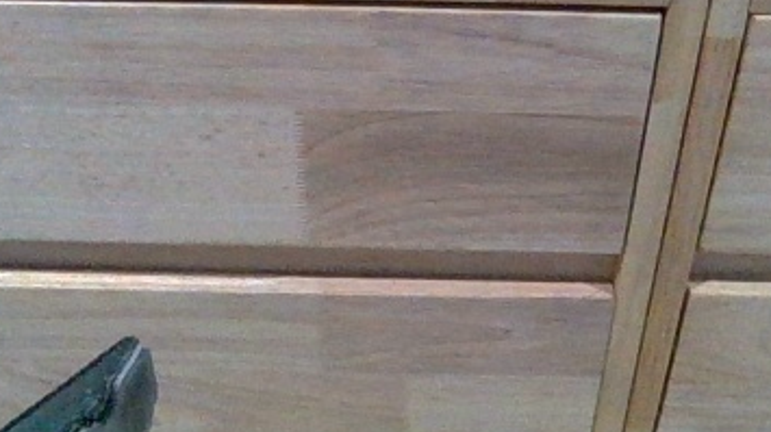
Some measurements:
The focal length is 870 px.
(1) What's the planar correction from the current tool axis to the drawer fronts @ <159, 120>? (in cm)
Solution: Go 13.2 cm to the left and 10.6 cm down.
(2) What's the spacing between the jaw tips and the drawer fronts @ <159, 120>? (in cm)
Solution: I estimate 34.3 cm.
